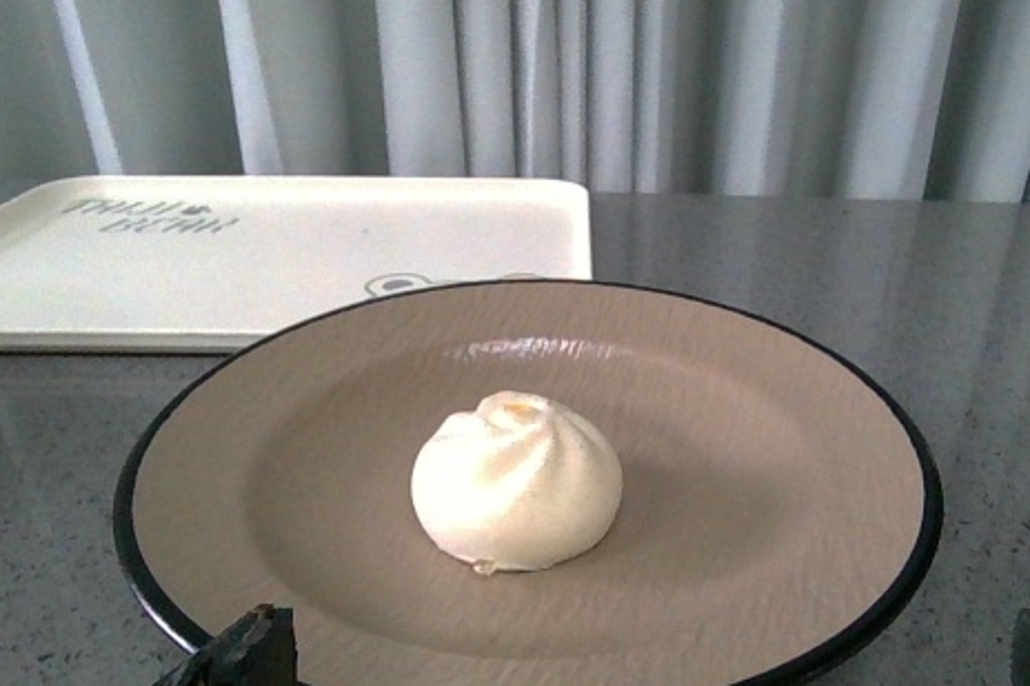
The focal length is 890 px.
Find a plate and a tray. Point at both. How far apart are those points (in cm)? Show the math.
Plate: pixel (775, 529), depth ~ 24.5 cm
Tray: pixel (96, 263), depth ~ 51.3 cm
Gap across the image ~ 35.5 cm
Depth gap = 51.3 - 24.5 = 26.8 cm
Total distance = sqrt(gap across the image**2 + depth gap**2) = sqrt(35.5**2 + 26.8**2) = 44.5 cm
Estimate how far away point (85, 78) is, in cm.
62.9
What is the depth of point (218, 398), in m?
0.275
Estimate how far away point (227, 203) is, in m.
0.613
